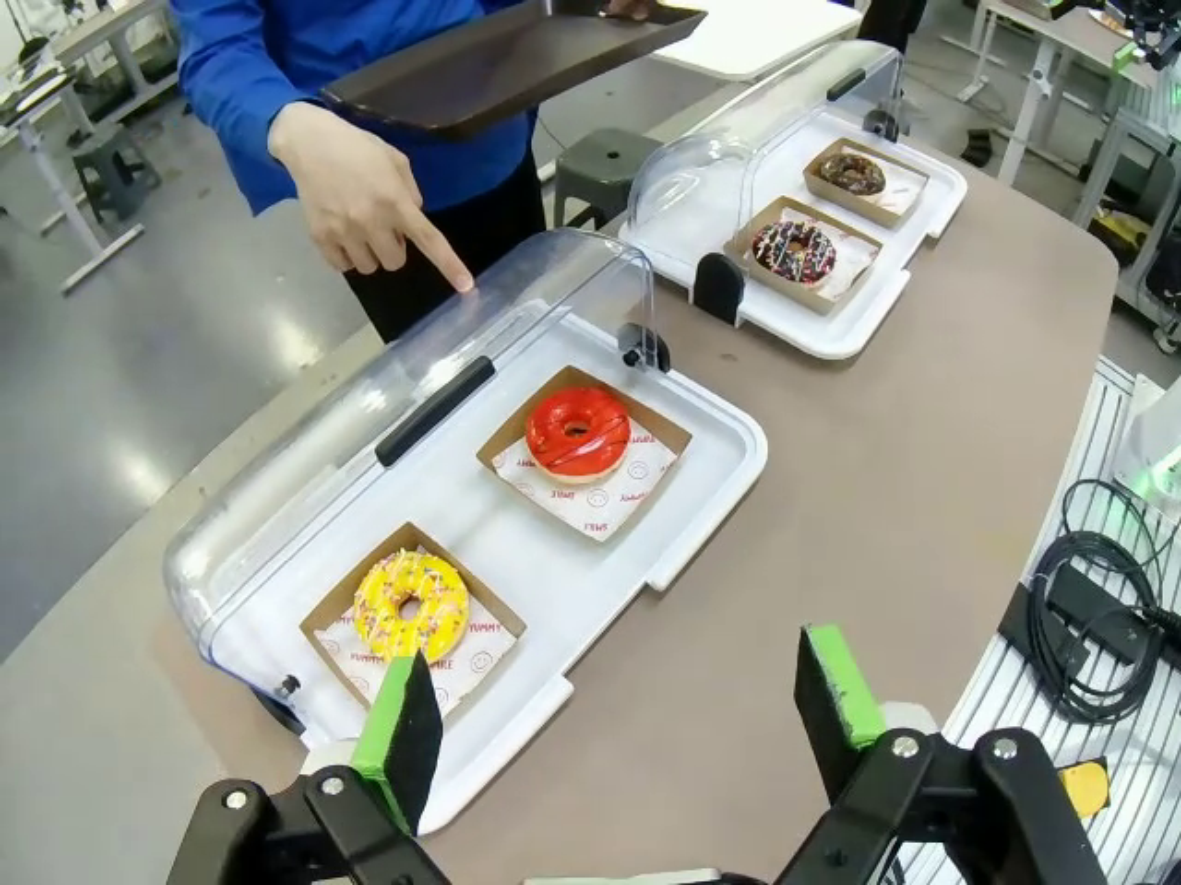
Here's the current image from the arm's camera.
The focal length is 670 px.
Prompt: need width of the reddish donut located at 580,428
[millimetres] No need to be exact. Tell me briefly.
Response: The reddish donut located at 580,428: about 89 millimeters.

